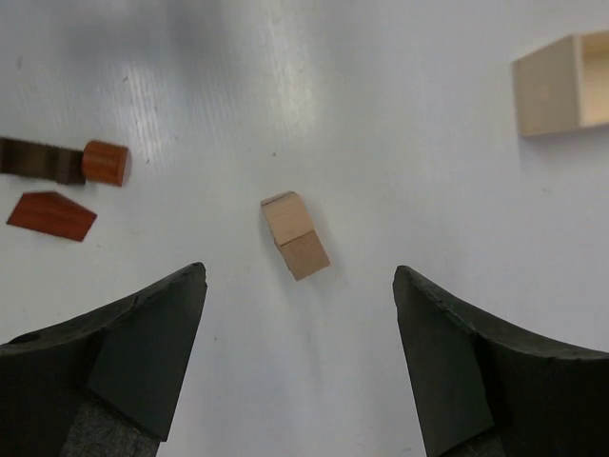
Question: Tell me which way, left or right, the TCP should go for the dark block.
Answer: Left

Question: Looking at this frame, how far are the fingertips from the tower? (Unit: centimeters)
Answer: About 13.0 cm

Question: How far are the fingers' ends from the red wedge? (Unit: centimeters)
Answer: About 26.1 cm

